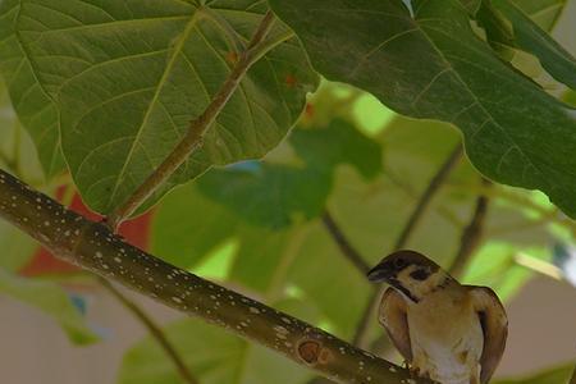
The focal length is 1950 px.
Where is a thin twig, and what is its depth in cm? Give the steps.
Pixel: (196, 124)
Opposite edges: (117, 227), (273, 14)
Apparent size = sqrt((273 - 117)^2 + (227 - 14)^2) = 264 px
Actual size ≈ 10.0 cm
Distance = focal length * actual size / apparent size = 1950 * 10.0 / 264 = 73.9 cm
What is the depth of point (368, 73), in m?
0.701
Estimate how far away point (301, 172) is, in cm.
106.7
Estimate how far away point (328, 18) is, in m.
0.712
